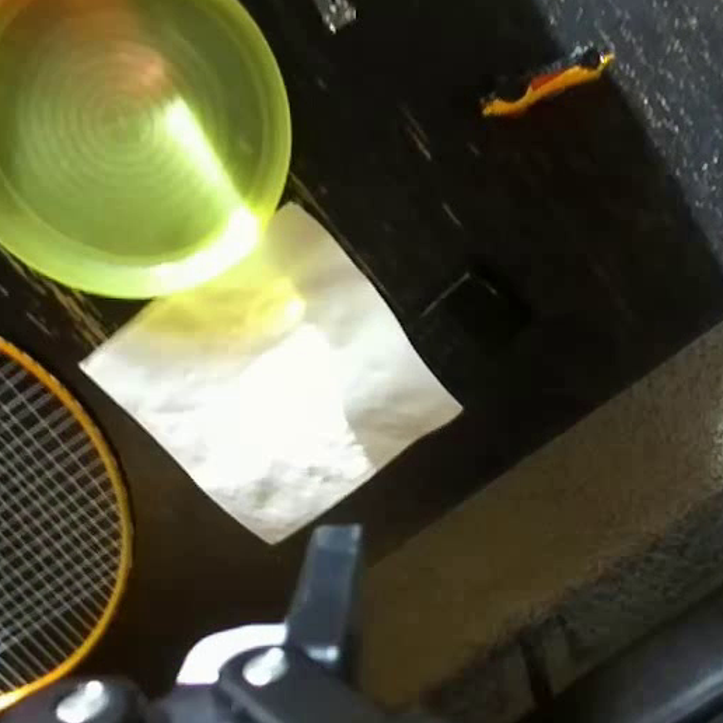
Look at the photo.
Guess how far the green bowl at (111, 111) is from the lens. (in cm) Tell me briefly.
The green bowl at (111, 111) is at a depth of 56cm.
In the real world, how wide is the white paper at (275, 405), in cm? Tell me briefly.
The white paper at (275, 405) is roughly 16cm across.
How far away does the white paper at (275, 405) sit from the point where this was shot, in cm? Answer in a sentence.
The estimated depth of the white paper at (275, 405) from the camera is 63cm.
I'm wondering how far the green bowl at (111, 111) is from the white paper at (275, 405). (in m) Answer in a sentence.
The real-world distance between the white paper at (275, 405) and the green bowl at (111, 111) is approximately 0.19m.
